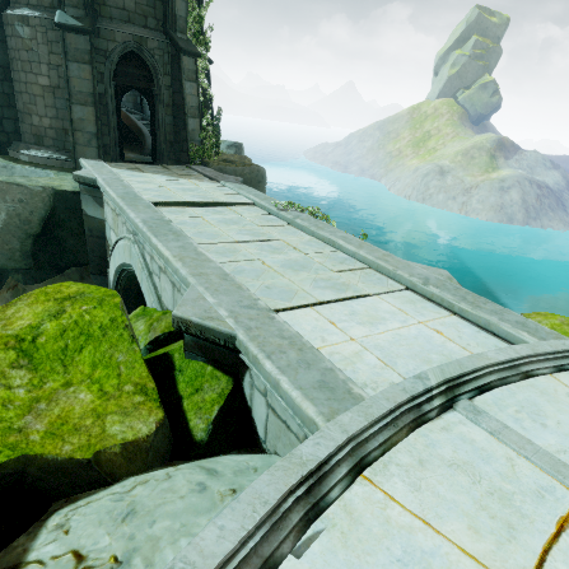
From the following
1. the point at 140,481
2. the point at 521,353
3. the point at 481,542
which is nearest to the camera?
the point at 481,542

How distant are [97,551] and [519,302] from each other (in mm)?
38133

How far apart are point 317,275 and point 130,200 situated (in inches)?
207

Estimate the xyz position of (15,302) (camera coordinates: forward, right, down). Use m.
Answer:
(5.45, -3.30, 0.24)

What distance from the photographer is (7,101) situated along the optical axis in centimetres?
1546

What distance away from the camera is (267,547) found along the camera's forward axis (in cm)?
241

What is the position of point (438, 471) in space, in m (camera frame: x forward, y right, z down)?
(3.11, 1.26, 1.53)

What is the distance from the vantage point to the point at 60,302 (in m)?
5.41

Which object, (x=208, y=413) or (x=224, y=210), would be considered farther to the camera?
(x=224, y=210)

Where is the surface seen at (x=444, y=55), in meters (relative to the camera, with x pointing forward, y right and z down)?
(65.69, 26.12, -36.81)

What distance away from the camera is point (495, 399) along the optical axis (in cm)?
407

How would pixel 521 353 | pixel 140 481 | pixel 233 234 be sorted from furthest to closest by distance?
pixel 233 234, pixel 521 353, pixel 140 481

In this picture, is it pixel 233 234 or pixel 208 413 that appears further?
pixel 233 234

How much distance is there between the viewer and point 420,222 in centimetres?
4377

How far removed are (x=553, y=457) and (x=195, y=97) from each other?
53.8ft

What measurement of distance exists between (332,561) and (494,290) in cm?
3732

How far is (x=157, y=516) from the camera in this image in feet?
10.7

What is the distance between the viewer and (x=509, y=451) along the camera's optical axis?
3368 millimetres

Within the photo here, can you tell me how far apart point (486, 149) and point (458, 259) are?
63.8 feet

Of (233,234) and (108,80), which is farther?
(108,80)

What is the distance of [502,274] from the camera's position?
36.0 metres

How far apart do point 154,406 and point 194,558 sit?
244cm

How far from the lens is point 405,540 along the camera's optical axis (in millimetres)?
2555
